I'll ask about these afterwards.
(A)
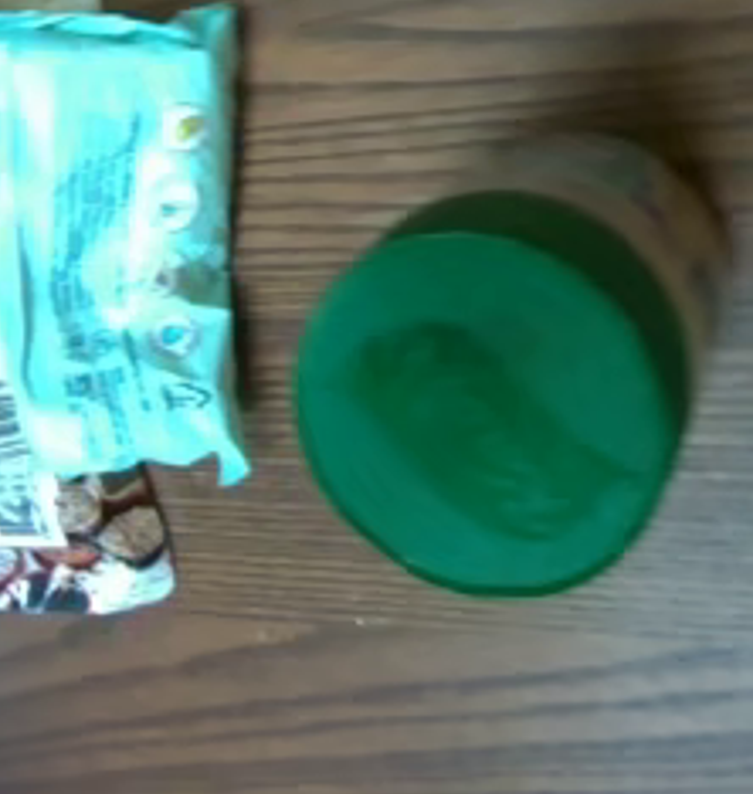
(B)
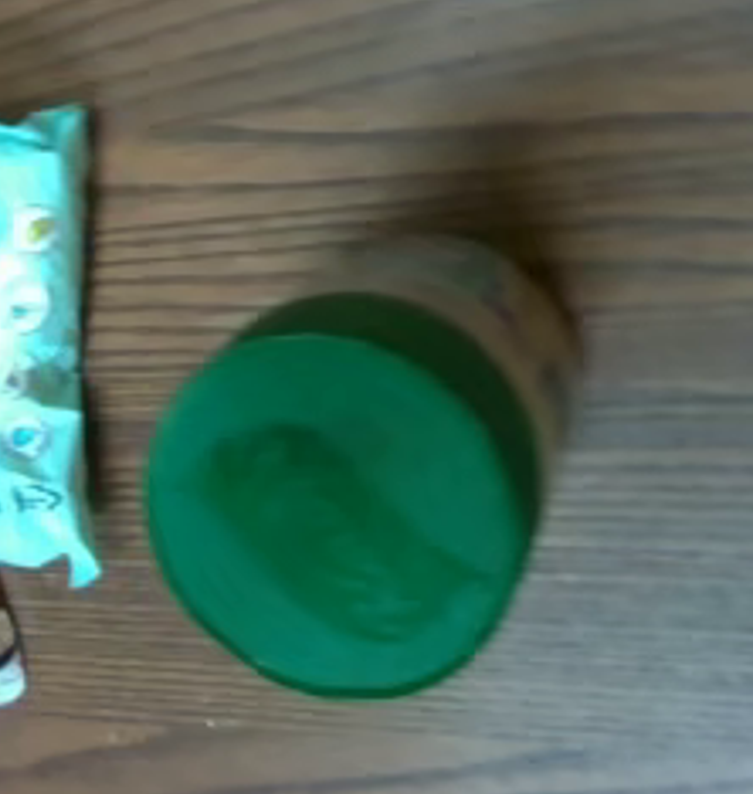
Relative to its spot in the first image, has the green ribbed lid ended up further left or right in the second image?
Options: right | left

left

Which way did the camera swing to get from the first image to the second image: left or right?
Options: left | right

right

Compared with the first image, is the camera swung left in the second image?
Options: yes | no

no

